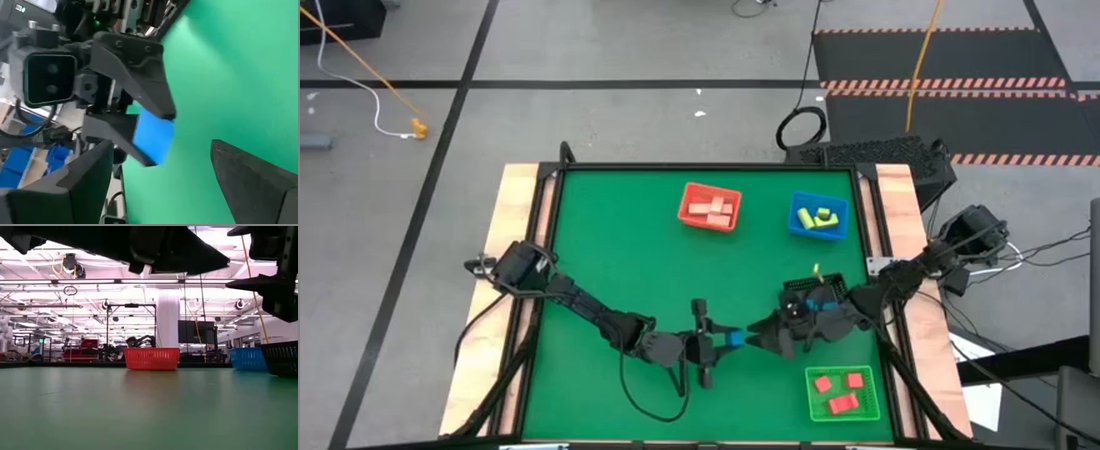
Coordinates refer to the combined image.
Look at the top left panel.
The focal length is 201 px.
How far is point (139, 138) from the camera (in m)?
0.13
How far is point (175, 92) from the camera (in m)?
0.38
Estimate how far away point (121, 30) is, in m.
0.17
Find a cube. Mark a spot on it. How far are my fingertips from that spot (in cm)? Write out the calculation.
Where the fingertips would meet: pixel (160, 148), depth ≈ 10.9 cm
Cube: pixel (152, 138), depth ≈ 12.4 cm
Forward = object depth − fingertip depth = 12.4 − 10.9 = 1.5 cm
Right of the fingertips ≈ -0.4 cm
Down from the fingertips ≈ -0.3 cm
Straight-line distance = √(forward² + right² + down²) = √(1.5² + (-0.4)² + (-0.3)²) = 1.6 cm
